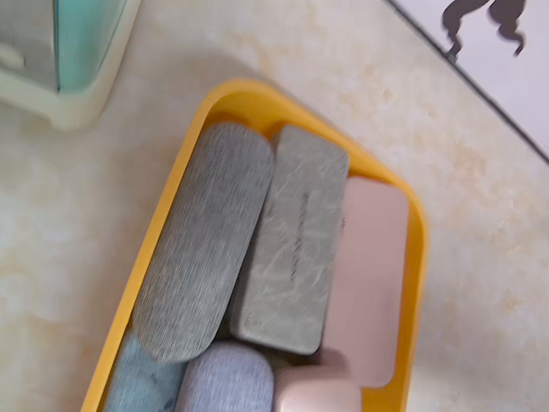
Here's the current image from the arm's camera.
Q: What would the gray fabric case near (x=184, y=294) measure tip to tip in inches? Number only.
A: 6.2
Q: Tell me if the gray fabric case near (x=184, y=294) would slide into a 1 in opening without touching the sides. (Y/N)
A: N.
